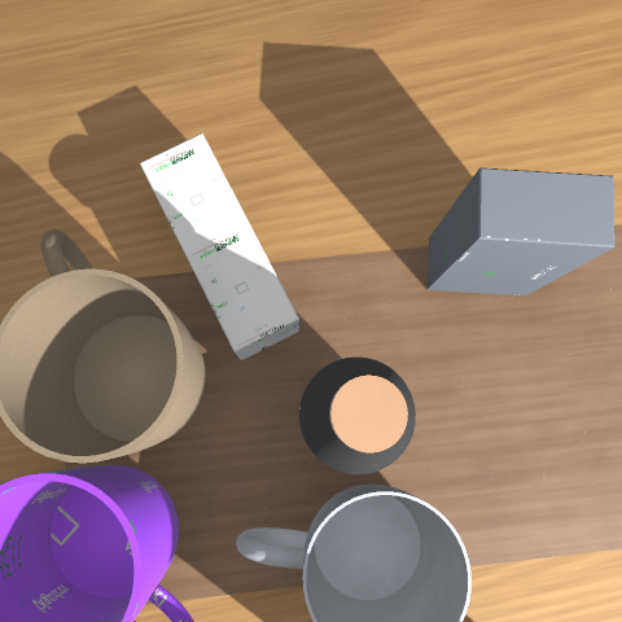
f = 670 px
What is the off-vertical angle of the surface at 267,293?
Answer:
90°
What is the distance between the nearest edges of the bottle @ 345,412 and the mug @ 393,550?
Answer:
1.1 centimetres
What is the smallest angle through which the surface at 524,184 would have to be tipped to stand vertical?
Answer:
90°
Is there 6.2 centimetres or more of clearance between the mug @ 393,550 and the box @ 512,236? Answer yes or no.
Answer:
Yes
